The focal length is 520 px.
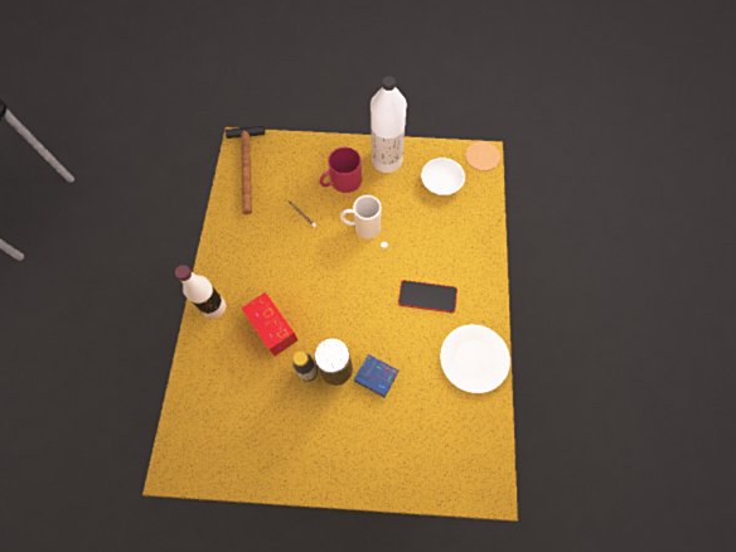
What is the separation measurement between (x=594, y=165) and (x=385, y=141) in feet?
4.195

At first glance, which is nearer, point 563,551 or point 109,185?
point 563,551

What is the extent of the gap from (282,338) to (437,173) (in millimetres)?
639

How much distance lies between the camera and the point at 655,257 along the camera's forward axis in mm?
2029

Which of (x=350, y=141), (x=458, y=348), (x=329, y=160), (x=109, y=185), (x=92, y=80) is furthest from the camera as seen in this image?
(x=92, y=80)

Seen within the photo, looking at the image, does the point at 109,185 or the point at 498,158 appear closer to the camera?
the point at 498,158

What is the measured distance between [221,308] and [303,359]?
0.977ft

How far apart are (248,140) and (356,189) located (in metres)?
0.348

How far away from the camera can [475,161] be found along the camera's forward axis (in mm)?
1469

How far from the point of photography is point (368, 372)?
1223 millimetres

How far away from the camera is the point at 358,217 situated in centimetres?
129.1

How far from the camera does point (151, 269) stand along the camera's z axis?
6.737 feet

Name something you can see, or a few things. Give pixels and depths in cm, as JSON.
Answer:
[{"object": "coaster", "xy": [483, 156], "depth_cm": 147.5}, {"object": "hammer", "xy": [246, 160], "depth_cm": 145.9}, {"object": "jar", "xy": [334, 362], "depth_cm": 111.0}, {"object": "box", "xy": [376, 376], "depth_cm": 121.9}]

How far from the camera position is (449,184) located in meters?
1.441

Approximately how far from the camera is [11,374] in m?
1.903

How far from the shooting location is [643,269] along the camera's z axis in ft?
6.598

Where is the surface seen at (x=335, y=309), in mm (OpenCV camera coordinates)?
(-81, 84, 1311)

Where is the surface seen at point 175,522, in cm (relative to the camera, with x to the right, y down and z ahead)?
(-62.3, 79.9, 170.5)
